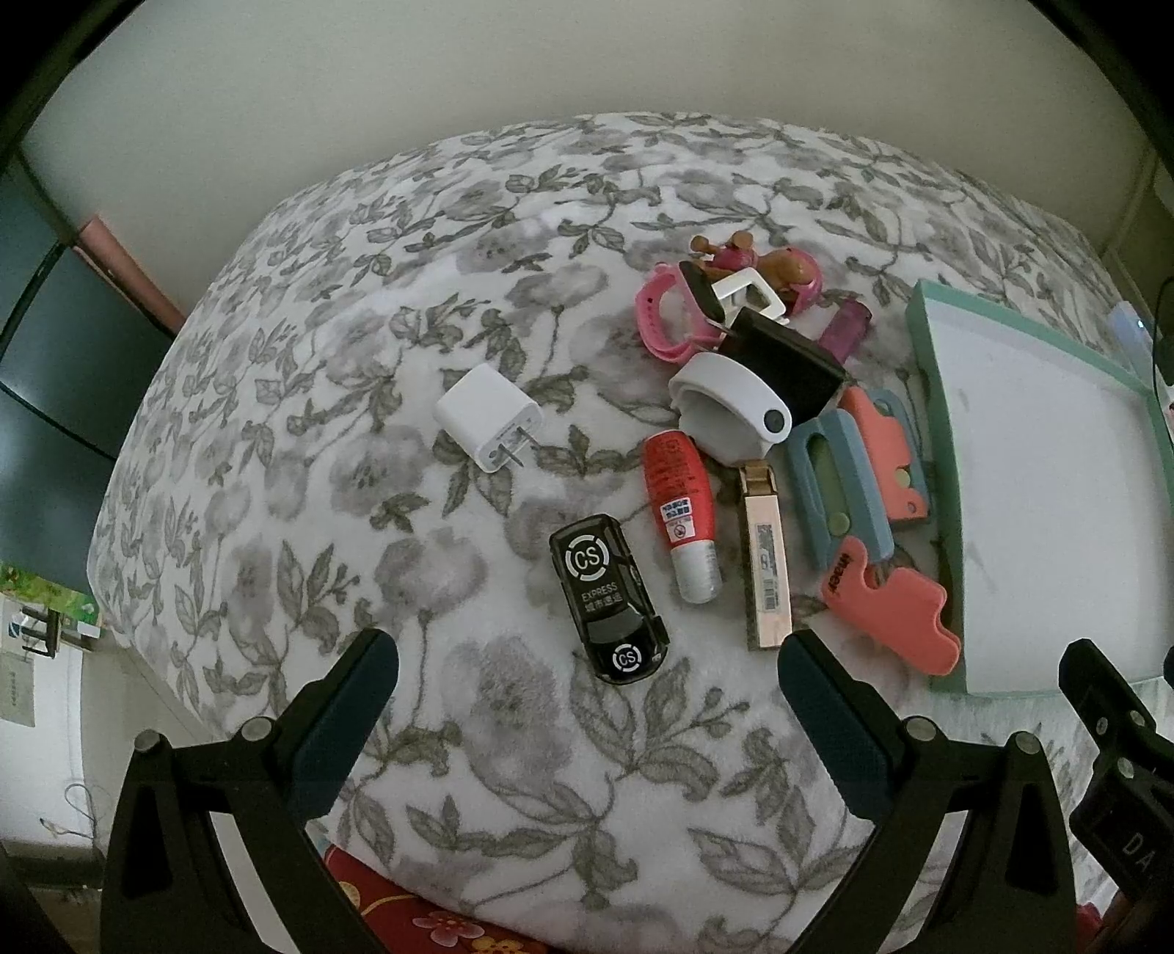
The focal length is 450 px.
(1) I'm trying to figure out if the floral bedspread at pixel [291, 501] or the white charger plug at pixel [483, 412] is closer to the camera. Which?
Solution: The white charger plug
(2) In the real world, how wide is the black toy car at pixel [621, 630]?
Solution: 31 mm
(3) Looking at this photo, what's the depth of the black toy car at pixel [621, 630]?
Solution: 170 mm
